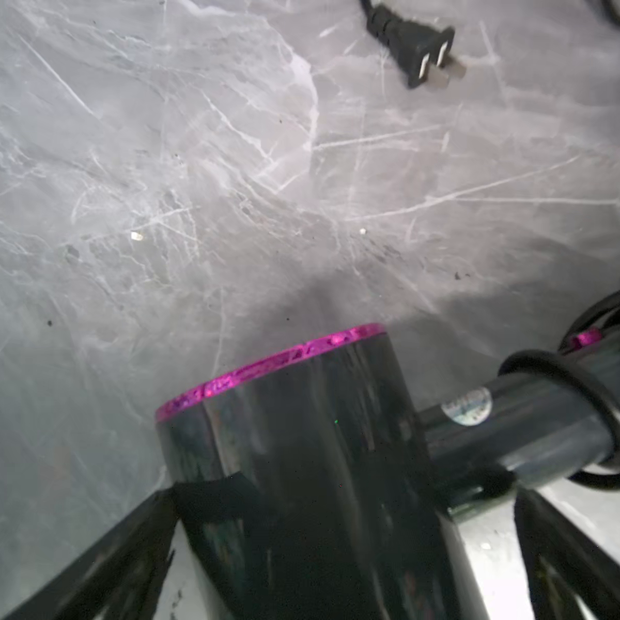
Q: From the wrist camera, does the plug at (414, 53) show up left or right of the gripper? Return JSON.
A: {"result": "right"}
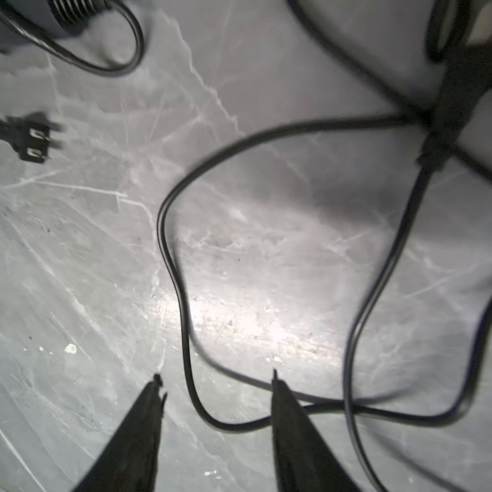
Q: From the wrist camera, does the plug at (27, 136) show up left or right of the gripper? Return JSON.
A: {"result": "left"}
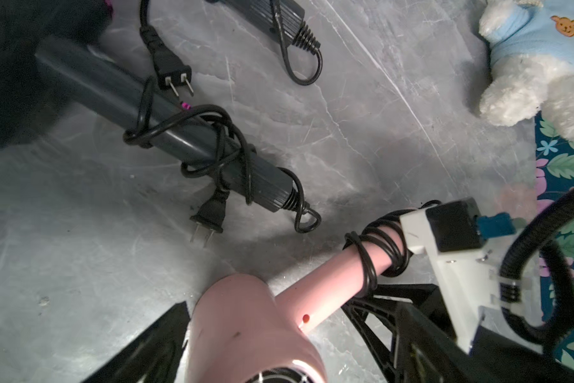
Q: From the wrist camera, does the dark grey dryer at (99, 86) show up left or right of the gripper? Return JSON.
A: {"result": "left"}
